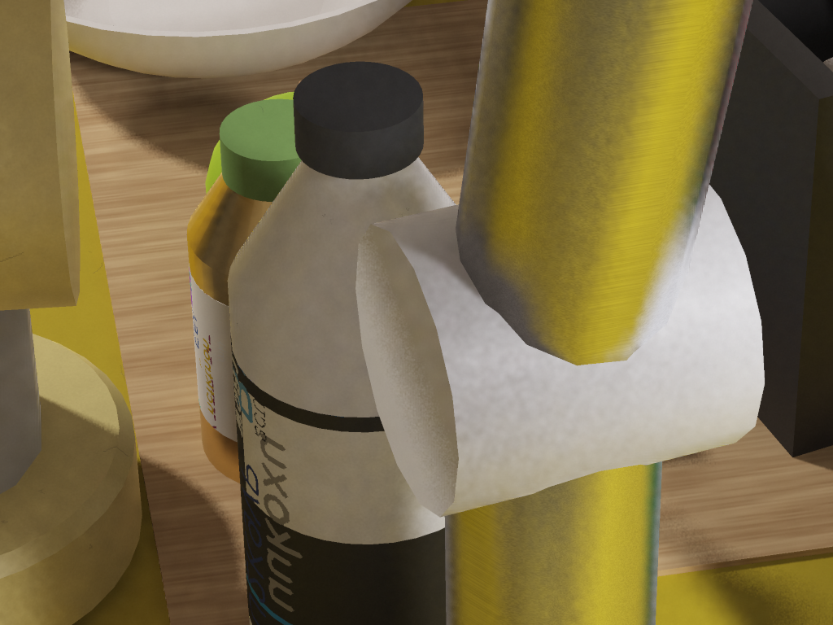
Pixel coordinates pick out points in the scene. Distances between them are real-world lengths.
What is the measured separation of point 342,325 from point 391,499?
5.1 centimetres

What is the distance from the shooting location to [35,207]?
2.421 ft

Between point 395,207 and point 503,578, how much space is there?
11.9 cm

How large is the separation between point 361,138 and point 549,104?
17.1 centimetres

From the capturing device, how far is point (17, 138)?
0.73 meters

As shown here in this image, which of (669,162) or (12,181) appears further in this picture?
(12,181)

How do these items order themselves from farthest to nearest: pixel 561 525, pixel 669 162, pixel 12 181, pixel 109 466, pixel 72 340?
pixel 72 340 > pixel 109 466 > pixel 12 181 > pixel 561 525 > pixel 669 162

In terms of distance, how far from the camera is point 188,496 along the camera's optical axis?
2.832ft

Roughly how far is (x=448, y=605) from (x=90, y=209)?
356mm

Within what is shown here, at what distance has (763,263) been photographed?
33.77 inches

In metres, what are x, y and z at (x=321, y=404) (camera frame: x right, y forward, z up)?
(-0.022, 0.728, -0.022)

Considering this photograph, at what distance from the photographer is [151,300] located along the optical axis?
3.075 feet

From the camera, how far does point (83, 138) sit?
3.310 ft

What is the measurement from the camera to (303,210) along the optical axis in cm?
72.0

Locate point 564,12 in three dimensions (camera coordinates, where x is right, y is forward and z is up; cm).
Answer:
(2.5, 51.7, 5.0)

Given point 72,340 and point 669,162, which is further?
point 72,340

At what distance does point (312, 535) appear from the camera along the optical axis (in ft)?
2.47

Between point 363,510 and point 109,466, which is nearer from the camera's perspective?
point 363,510

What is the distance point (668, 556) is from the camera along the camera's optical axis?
0.84 metres

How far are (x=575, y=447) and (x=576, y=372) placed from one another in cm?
1.7

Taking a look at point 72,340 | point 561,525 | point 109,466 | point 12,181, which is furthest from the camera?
point 72,340

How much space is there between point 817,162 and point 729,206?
5.9cm

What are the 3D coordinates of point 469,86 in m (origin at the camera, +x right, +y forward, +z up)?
(0.018, 1.031, 0.075)
